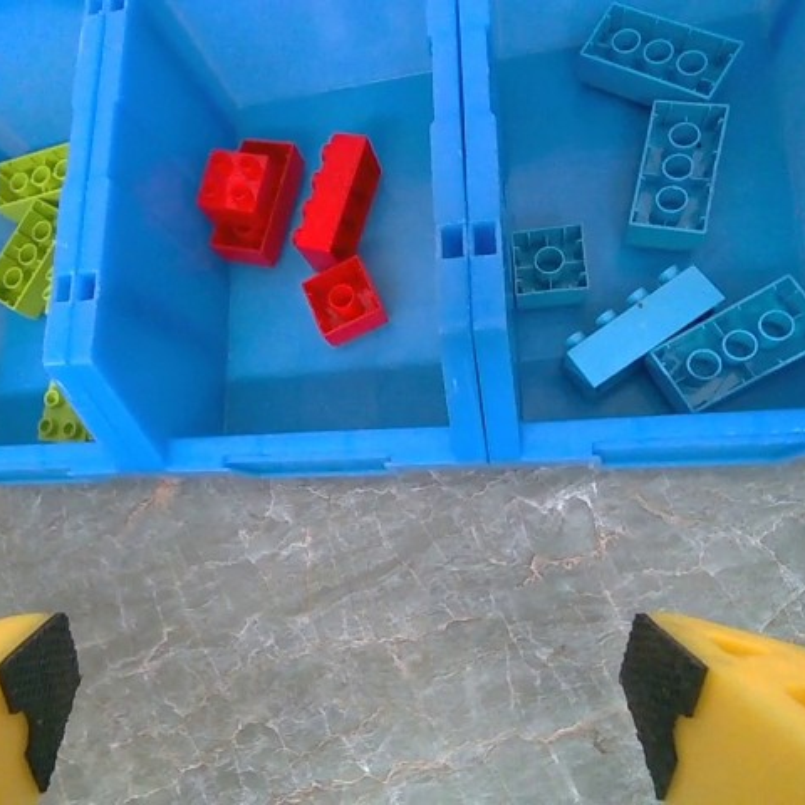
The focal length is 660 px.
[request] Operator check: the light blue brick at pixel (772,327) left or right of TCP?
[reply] Right.
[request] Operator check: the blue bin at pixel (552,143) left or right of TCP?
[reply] Right.
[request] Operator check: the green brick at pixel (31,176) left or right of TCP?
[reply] Left.
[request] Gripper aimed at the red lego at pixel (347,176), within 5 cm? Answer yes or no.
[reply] Yes.
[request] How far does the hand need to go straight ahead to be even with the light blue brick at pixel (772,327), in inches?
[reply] 7.3 in.
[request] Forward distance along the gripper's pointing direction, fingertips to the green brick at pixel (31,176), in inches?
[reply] 13.7 in.
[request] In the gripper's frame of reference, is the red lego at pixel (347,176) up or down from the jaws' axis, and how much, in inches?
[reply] Up: 1.1 in.
